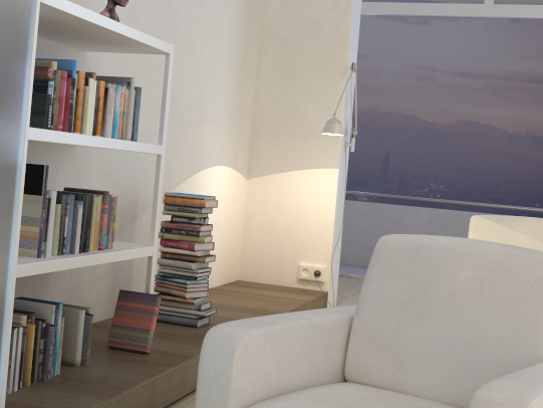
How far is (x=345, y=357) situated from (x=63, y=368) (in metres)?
1.25

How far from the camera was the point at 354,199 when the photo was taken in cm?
1412

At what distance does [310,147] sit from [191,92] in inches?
57.7

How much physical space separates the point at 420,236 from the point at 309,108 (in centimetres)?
397

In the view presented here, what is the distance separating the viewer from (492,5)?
892 centimetres

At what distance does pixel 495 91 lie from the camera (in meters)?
15.1

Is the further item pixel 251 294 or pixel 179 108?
pixel 251 294

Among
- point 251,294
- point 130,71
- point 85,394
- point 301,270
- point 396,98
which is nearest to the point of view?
point 85,394

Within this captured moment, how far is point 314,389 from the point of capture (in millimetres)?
2672

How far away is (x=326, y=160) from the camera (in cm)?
675

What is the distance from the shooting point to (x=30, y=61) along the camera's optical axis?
2.48m

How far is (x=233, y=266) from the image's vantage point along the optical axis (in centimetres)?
679

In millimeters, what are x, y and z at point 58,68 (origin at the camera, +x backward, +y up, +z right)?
(-3319, 513, -809)

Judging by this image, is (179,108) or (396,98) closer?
(179,108)

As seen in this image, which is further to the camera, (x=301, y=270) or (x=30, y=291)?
(x=301, y=270)

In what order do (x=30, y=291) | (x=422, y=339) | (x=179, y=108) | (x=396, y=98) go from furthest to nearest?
(x=396, y=98), (x=179, y=108), (x=30, y=291), (x=422, y=339)

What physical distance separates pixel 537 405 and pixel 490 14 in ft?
24.4

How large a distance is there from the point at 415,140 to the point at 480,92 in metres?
1.47

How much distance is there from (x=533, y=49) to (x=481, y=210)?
2889 mm

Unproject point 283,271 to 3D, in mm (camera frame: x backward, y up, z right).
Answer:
(-6851, -514, 88)

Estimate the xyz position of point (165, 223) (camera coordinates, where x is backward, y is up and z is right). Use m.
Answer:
(-4.77, -0.11, -0.57)

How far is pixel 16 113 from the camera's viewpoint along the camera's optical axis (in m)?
2.43

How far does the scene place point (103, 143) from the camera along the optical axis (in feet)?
11.4
